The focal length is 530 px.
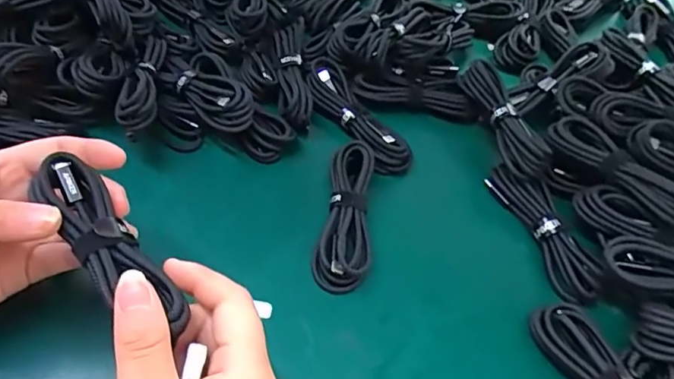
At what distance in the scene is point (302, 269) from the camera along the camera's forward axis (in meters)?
0.34

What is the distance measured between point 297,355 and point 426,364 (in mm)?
80

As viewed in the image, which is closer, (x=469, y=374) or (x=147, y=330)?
(x=147, y=330)

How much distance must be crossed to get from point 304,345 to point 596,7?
0.46 metres

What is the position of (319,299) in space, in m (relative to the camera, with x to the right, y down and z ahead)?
(-0.012, 0.069, 0.335)

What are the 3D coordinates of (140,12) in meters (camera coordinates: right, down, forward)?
(-0.158, -0.142, 0.407)

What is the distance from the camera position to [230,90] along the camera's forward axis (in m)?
0.37

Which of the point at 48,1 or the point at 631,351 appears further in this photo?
the point at 48,1

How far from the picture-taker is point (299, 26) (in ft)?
1.48

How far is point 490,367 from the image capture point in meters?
0.33

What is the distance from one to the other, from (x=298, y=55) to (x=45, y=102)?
7.71 inches

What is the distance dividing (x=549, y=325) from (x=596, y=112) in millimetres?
169

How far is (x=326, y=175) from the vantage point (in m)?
0.38

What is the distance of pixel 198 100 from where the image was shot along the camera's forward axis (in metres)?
0.38

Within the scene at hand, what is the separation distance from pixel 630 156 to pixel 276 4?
1.029 ft

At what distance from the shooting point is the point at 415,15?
1.547ft

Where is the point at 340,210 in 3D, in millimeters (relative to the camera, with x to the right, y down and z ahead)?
(2, 14, 356)

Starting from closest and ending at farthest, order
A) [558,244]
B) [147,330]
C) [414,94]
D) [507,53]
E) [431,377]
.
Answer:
[147,330] < [431,377] < [558,244] < [414,94] < [507,53]

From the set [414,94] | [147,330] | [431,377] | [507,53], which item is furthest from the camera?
[507,53]

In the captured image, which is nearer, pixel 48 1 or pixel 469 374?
pixel 469 374

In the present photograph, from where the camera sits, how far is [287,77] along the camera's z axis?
41.2 cm

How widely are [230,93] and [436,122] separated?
18.1 centimetres

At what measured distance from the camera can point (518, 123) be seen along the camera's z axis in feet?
1.31
